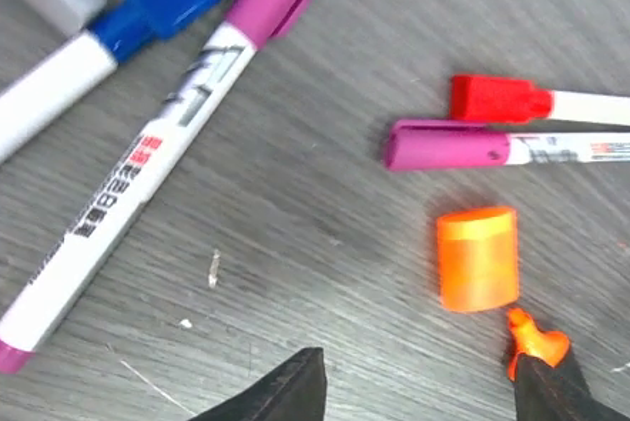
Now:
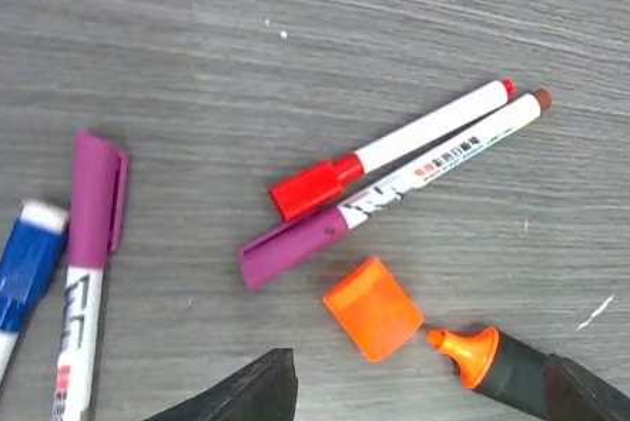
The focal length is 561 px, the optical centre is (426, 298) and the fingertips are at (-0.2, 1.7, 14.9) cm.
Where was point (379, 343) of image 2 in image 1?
[463, 296]
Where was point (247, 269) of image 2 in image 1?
[396, 146]
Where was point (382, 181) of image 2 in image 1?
[557, 136]
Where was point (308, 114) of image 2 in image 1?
[527, 25]
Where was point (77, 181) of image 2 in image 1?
out of view
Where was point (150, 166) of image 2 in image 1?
out of view
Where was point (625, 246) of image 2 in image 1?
out of view
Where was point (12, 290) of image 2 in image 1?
[150, 8]
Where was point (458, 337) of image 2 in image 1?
[536, 329]
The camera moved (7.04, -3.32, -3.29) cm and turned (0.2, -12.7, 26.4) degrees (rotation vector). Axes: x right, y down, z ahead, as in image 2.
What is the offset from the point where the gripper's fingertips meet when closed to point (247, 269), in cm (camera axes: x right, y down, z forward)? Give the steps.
In image 1: (396, 146)
Lens distortion: small
Corrected for the turn = (396, 146) rotated by (-0.2, 12.7, -26.4) degrees = (452, 149)
Shift in x = 452 - 247 = 205 px
Pixels from centre = 452 - 426 = 26 px
Depth = (focal length × move right - pixels from centre × move ahead) / shift = (561 × 7.04 - 26 × (-3.29)) / 205 = (3949.44 - (-85.54)) / 205 = 4034.98 / 205 = 19.7 cm
Right of the camera = (x - centre x) × depth / focal length = (247 - 426) × 19.7 / 561 = -6.3 cm
Down from the camera = (y - centre y) × depth / focal length = (269 - 298) × 19.7 / 561 = -1.0 cm
Offset = (right, down, depth) - fingertips = (-6.3, -1.0, 19.7) - (-0.2, 1.7, 14.9) = (-6.1, -2.7, 4.8) cm
Would closing now pinch that exact spot? no
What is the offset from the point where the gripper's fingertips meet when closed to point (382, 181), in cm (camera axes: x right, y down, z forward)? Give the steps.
In image 1: (557, 136)
Lens distortion: small
Corrected for the turn = (557, 136) rotated by (-0.2, 12.7, -26.4) degrees = (598, 55)
Shift in x = 598 - 382 = 216 px
Pixels from centre = 598 - 426 = 172 px
Depth = (focal length × move right - pixels from centre × move ahead) / shift = (561 × 7.04 - 172 × (-3.29)) / 216 = (3949.44 - (-565.88)) / 216 = 4515.32 / 216 = 20.9 cm
Right of the camera = (x - centre x) × depth / focal length = (382 - 426) × 20.9 / 561 = -1.6 cm
Down from the camera = (y - centre y) × depth / focal length = (181 - 298) × 20.9 / 561 = -4.4 cm
Offset = (right, down, depth) - fingertips = (-1.6, -4.4, 20.9) - (-0.2, 1.7, 14.9) = (-1.4, -6.1, 6.0) cm
Would closing now pinch that exact spot? no
